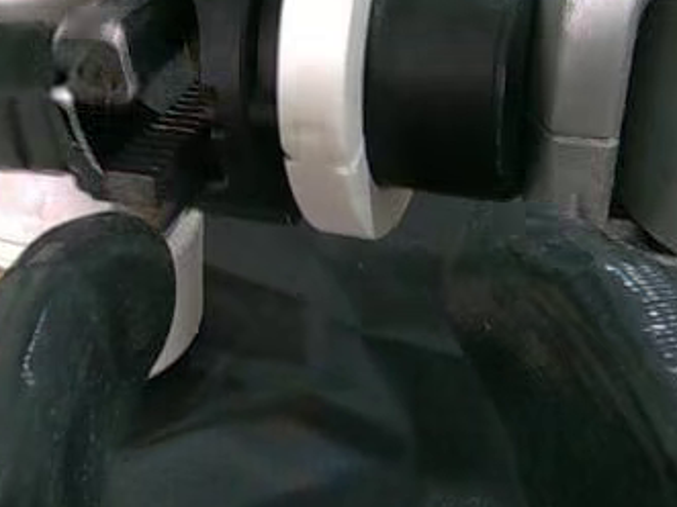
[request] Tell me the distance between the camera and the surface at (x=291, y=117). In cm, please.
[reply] approx. 10.9 cm
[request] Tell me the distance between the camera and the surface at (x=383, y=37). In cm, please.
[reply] approx. 10.6 cm
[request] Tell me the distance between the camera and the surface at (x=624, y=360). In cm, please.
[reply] approx. 6.9 cm
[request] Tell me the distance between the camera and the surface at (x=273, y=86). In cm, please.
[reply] approx. 11.2 cm
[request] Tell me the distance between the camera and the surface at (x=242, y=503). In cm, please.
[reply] approx. 19.2 cm
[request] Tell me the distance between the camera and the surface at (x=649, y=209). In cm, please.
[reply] approx. 10.6 cm
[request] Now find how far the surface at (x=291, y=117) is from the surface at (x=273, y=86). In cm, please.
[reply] approx. 0.7 cm
